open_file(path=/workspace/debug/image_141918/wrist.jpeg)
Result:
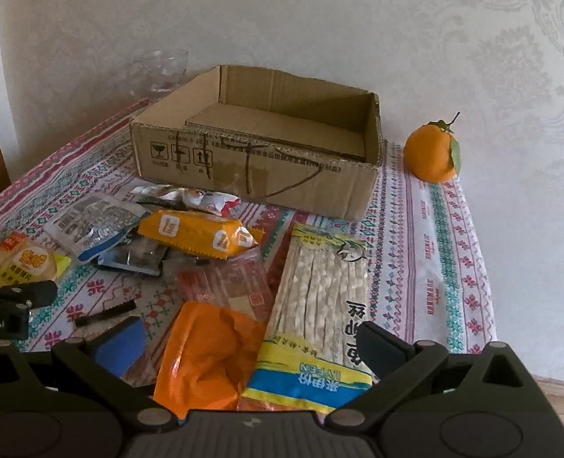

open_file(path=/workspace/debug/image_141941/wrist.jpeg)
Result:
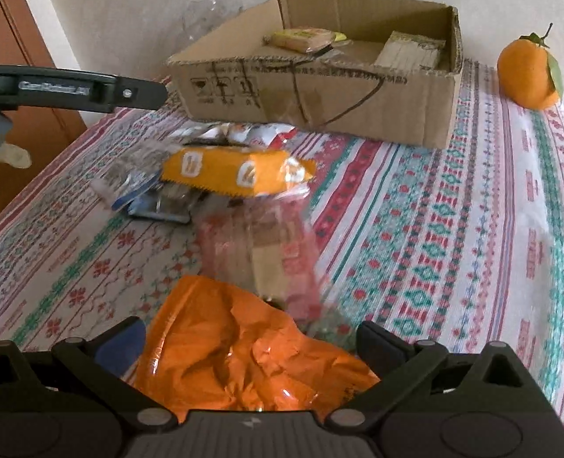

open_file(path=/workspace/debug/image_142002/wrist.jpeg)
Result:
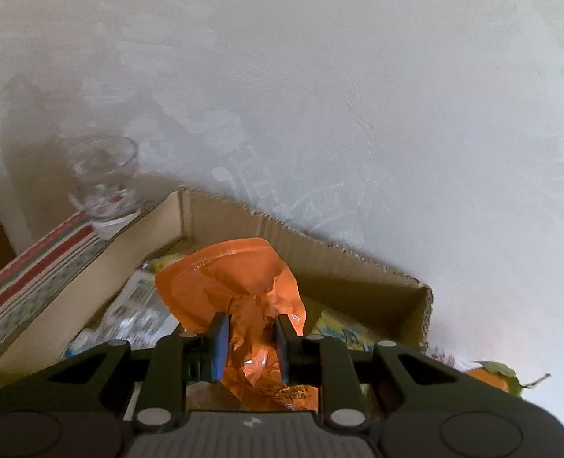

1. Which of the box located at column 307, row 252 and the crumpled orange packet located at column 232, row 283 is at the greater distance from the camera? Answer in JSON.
{"value": "box"}
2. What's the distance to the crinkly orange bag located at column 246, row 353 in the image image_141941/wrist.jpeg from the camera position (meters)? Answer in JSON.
{"value_m": 0.118}
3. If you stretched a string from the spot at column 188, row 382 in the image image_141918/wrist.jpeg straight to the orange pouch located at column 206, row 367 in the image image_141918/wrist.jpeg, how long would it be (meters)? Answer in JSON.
{"value_m": 0.014}
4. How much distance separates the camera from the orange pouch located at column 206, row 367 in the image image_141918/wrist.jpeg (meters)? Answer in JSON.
{"value_m": 0.173}
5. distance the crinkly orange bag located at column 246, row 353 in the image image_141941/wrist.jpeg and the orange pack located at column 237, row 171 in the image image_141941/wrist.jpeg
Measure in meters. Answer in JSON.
{"value_m": 0.094}
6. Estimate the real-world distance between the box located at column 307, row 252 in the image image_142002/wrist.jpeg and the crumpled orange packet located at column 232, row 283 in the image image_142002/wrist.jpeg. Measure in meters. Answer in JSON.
{"value_m": 0.154}
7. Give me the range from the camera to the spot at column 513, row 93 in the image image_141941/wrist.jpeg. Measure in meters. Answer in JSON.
{"value_m": 0.276}
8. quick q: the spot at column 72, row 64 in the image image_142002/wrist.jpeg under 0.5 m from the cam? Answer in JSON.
{"value": true}
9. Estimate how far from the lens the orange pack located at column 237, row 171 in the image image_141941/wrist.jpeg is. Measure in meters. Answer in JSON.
{"value_m": 0.169}
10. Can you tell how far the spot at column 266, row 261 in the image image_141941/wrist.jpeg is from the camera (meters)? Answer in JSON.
{"value_m": 0.163}
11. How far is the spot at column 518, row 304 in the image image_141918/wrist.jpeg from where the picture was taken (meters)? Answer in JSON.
{"value_m": 0.597}
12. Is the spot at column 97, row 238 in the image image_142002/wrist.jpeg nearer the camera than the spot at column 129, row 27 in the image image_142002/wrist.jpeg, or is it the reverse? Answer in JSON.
{"value": "spot at column 129, row 27 in the image image_142002/wrist.jpeg"}
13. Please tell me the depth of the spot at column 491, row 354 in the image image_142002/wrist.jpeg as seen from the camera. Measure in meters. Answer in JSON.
{"value_m": 0.267}
